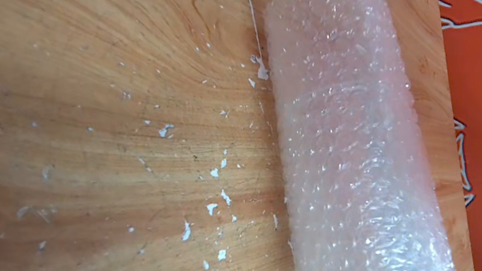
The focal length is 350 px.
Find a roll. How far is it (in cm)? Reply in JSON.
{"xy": [354, 196], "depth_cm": 19.3}
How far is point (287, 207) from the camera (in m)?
0.222
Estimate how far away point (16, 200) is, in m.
0.112
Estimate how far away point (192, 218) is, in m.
0.166
